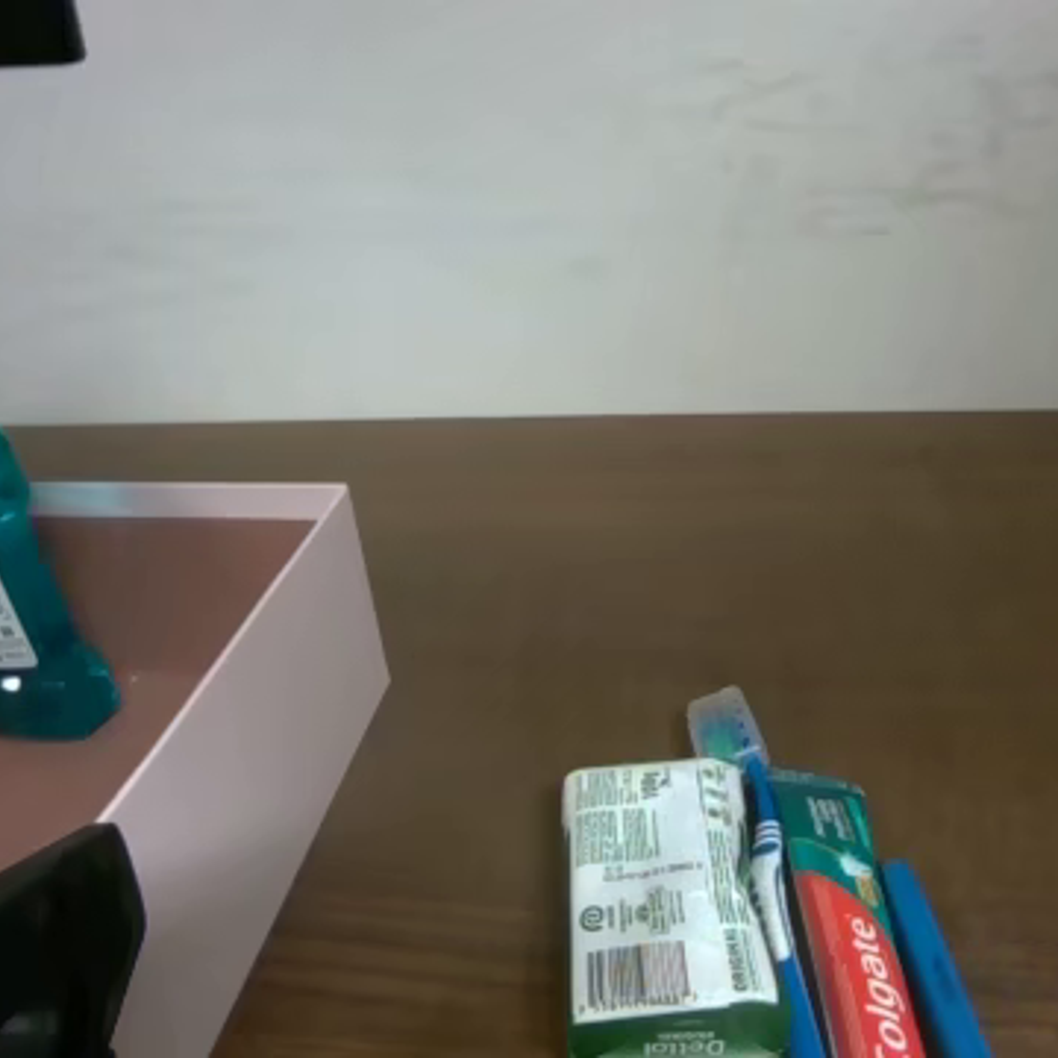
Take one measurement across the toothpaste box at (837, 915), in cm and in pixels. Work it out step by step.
Actual span ≈ 2.6 cm
Edge pixels: (801, 924), (887, 904)
Span in the image = sqrt((887 - 801)^2 + (924 - 904)^2) = 88 px
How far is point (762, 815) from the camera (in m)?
0.304
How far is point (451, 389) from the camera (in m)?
0.641
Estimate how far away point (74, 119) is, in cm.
57.6
